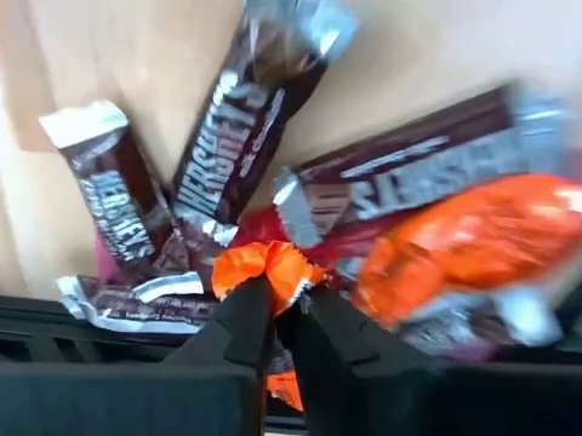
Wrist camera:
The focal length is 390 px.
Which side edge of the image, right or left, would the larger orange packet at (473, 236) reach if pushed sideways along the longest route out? Left
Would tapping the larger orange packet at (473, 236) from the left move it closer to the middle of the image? No
